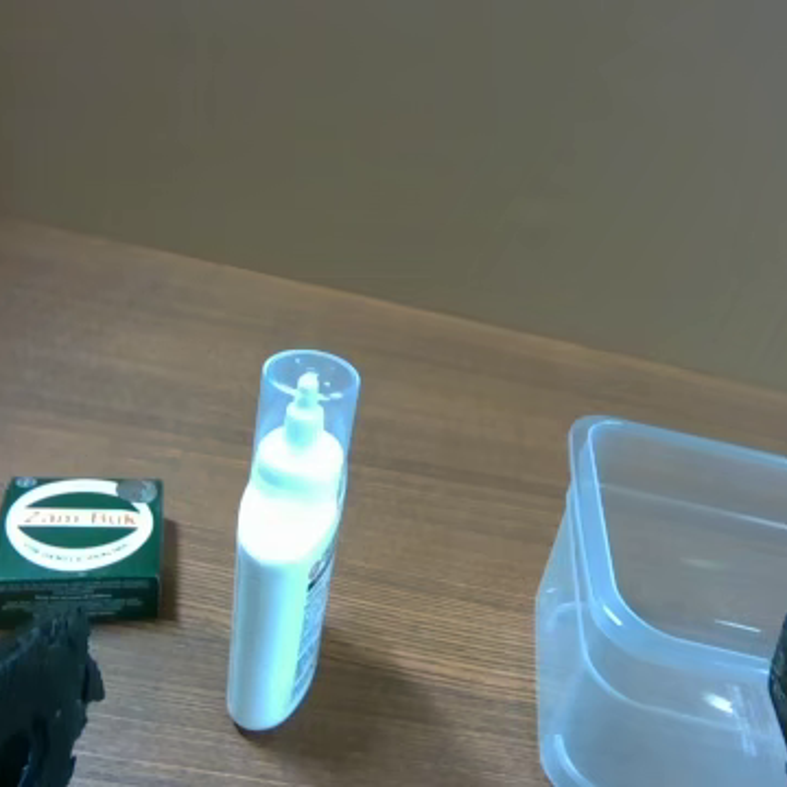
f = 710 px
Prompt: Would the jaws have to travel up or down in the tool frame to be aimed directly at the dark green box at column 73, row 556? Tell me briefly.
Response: It's down in the gripper's frame.

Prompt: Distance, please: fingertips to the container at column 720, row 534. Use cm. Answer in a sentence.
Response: Right now, the container at column 720, row 534 is 27.1 centimeters from the gripper tips.

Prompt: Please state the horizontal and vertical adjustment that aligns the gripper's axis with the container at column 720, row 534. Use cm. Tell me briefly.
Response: It's 13.2 centimeters to the right and 13.1 centimeters down.

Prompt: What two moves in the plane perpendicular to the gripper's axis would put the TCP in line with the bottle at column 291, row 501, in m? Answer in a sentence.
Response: It's 0.042 meters to the left and 0.049 meters down in the gripper's frame.

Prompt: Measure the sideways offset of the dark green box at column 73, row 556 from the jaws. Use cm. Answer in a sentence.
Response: With respect to the gripper tips, the lateral displacement of the dark green box at column 73, row 556 is 14.1 centimeters to the left.

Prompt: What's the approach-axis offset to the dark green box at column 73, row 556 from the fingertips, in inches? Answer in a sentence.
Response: The fingertips would come level with the dark green box at column 73, row 556 after a forward move of 5.9 inches.

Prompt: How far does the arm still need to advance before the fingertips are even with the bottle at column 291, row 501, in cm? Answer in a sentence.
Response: Counting only the direction the gripper points, the bottle at column 291, row 501 is ahead of the jaw tips by 10.5 centimeters.

